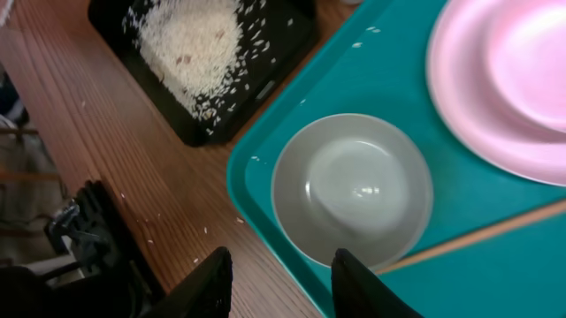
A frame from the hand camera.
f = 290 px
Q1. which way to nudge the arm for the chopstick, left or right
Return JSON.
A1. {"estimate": "right"}

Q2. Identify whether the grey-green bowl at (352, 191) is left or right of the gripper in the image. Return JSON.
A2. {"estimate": "right"}

